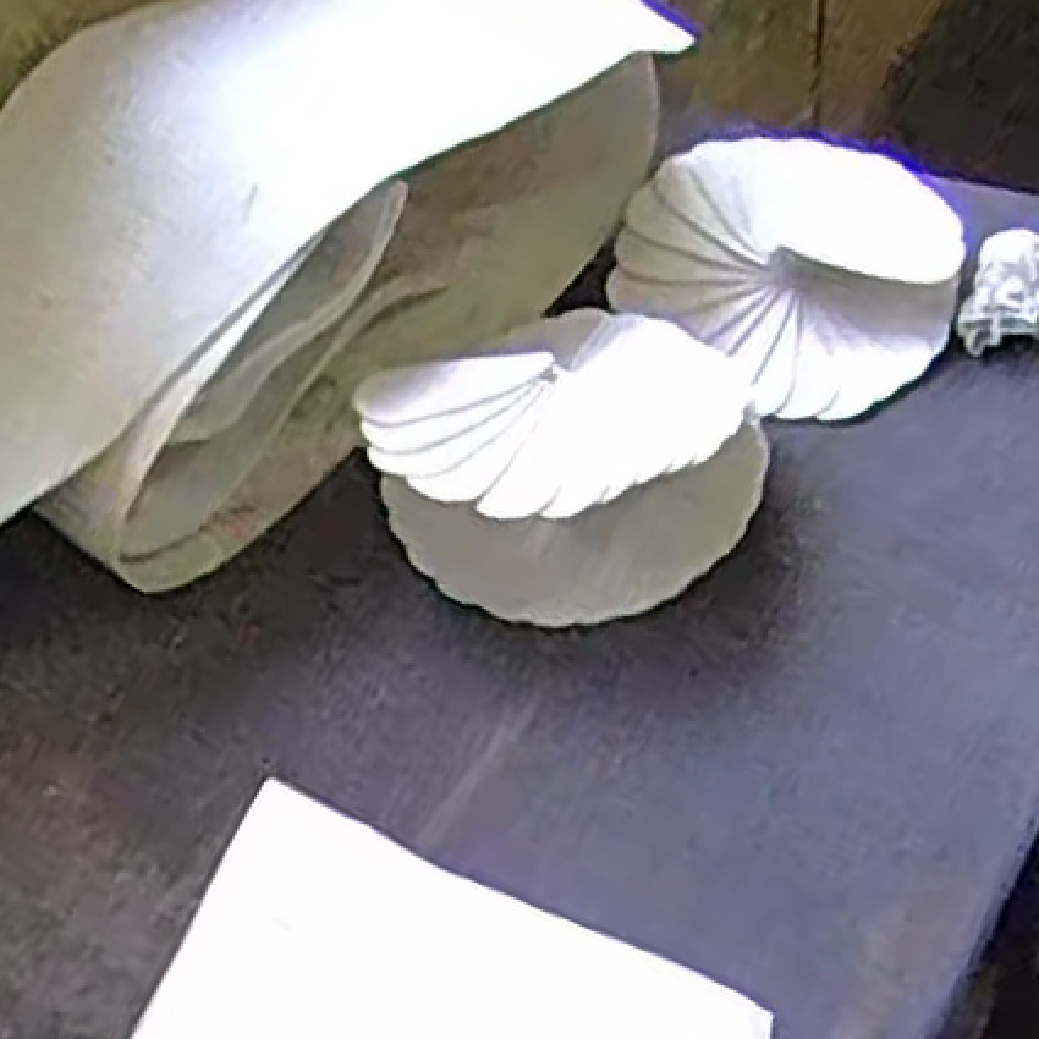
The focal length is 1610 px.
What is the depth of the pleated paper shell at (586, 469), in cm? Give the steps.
Edges: (391, 534), (757, 414)
Physical size ≈ 13.9 cm
Apparent size = √((757 − 391)² + (534 − 414)²) = 385 px
Distance = focal length × physical size / apparent size = 1610 × 13.9 / 385 = 58.1 cm
